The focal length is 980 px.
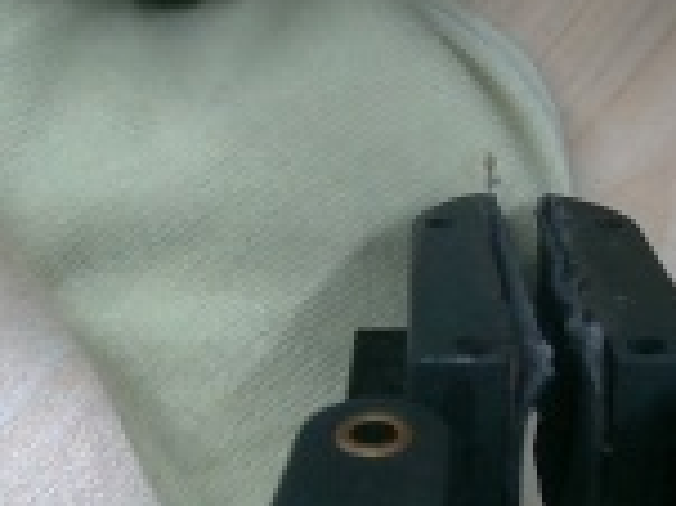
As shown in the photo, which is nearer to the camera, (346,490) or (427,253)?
(346,490)

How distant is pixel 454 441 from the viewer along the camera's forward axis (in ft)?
0.24

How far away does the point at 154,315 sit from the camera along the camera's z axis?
0.318 feet

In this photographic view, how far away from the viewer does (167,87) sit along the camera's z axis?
0.11 m

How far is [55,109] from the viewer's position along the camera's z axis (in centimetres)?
9.6

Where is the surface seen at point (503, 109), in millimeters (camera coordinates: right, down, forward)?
(20, -17, 116)

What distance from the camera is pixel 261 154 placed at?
10.6 centimetres

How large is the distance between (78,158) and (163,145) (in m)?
0.01

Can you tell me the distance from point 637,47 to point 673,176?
23 millimetres

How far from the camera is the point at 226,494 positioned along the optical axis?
0.10 m

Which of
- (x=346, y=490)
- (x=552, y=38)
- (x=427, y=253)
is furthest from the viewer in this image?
(x=552, y=38)

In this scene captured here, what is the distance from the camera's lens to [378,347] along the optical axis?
0.09 meters

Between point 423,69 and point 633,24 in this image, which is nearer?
point 423,69

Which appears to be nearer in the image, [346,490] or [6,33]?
[346,490]

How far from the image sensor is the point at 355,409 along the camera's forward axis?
0.07 metres

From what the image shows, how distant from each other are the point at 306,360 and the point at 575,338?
29 millimetres

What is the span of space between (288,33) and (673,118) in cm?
6.2

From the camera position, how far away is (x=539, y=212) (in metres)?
0.10

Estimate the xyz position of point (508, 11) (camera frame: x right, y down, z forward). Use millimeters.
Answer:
(27, -38, 148)

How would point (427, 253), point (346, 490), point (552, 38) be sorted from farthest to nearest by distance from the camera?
1. point (552, 38)
2. point (427, 253)
3. point (346, 490)

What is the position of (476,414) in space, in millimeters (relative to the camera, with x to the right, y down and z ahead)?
(11, 12, 74)

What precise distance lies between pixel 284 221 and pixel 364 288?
0.01 meters
